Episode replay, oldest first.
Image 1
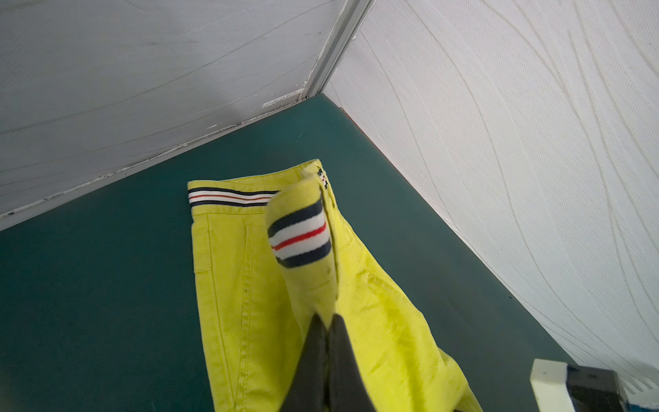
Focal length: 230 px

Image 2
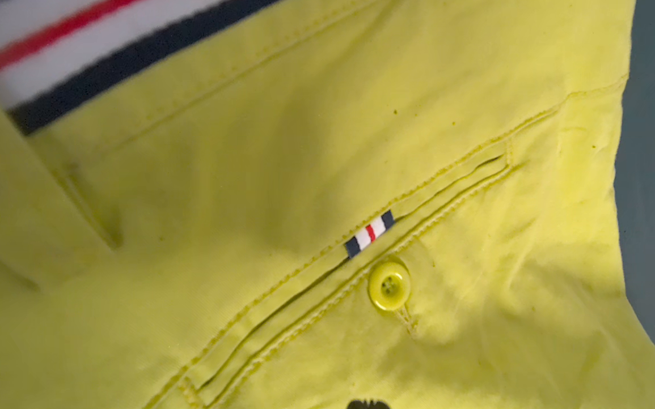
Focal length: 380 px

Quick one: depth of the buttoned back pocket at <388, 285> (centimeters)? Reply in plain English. The buttoned back pocket at <388, 285> sits about 12.2 cm away.
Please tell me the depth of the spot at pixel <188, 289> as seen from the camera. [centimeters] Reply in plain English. 9.2 cm or so.
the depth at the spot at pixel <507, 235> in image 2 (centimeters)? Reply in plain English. Its depth is about 14.1 cm.
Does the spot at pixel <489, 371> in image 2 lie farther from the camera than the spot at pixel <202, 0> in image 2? Yep.
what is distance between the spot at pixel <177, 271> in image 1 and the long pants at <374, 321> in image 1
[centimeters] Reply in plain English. Around 21.2 cm.
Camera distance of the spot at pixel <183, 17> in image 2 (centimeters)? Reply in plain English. 7.9 cm, roughly.
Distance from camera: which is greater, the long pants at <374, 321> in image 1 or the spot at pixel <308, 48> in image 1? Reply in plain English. It would be the spot at pixel <308, 48> in image 1.
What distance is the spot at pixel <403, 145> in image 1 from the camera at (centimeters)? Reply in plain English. 48.4 cm from the camera.
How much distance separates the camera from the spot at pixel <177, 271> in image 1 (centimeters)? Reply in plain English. The camera is 21.3 cm from the spot at pixel <177, 271> in image 1.
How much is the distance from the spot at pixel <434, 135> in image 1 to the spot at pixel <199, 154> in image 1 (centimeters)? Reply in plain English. Approximately 40.3 cm.
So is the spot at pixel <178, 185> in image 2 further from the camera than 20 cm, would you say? Nope.
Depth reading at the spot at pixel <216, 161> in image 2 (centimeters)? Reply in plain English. Approximately 9.0 cm.
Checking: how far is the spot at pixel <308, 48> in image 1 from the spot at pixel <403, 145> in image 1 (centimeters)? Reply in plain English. Estimated: 25.2 cm.
